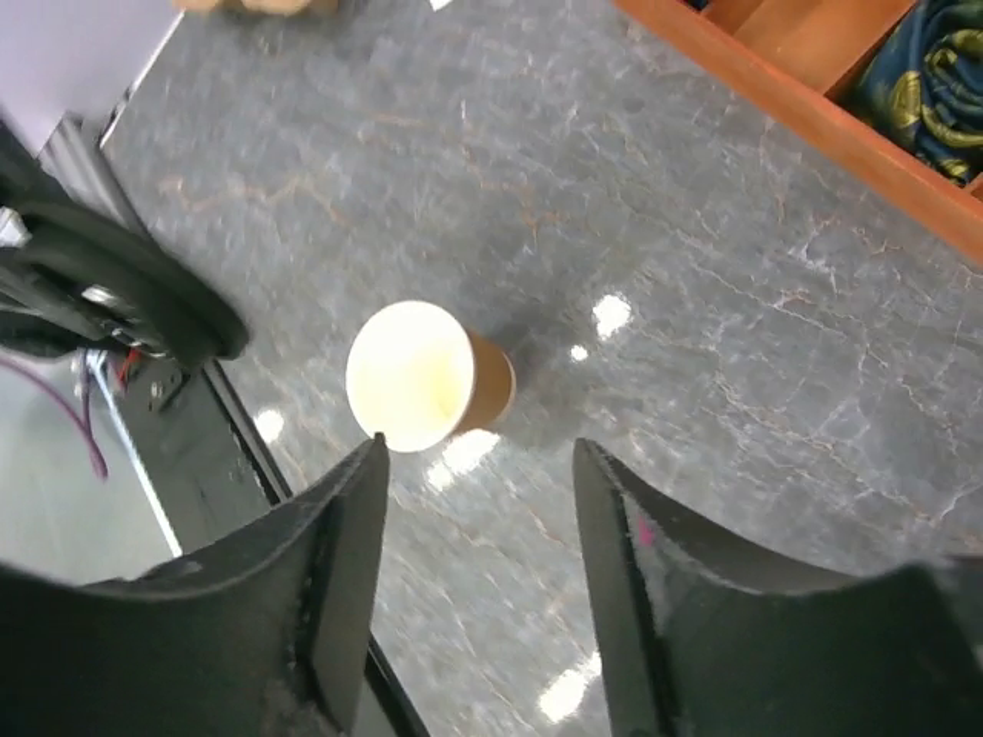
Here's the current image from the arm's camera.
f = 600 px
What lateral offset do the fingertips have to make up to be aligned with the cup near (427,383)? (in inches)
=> left by 1.4 in
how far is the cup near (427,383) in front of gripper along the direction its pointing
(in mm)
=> 156 mm
